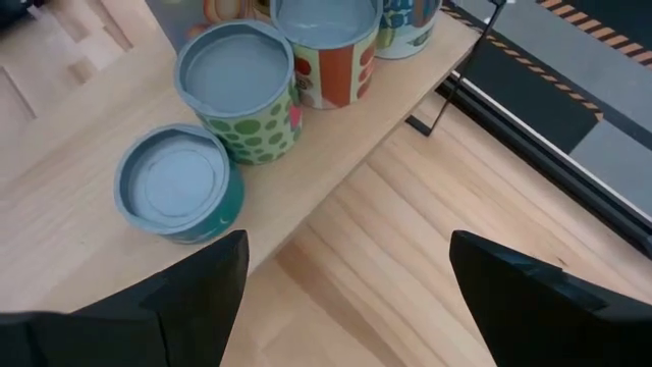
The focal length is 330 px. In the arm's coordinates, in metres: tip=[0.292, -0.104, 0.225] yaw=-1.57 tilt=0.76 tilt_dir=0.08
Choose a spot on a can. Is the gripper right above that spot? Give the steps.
Can: at (179, 187)
Where the gripper would land: (349, 297)
Error right in the picture ≈ -0.095 m
Error up in the picture ≈ 0.045 m
Picture right, in the arm's axes = (cos(yaw), sin(yaw)) = (cos(-1.57), sin(-1.57)) = (0.001, -1.000)
Picture up, in the arm's axes = (-sin(yaw), cos(yaw)) = (1.000, 0.001)
Move = error right * picture right + error up * picture up = -0.095 * (0.001, -1.000) + 0.045 * (1.000, 0.001) = (0.045, 0.095) m
Goal = tip + move = (0.292, -0.104) + (0.045, 0.095) = (0.337, -0.009) m
Distance to move = sqrt(0.045^2 + 0.095^2) = 0.105 m
Lined up (within 0.02 m)? 0.105 >= 0.02, so no
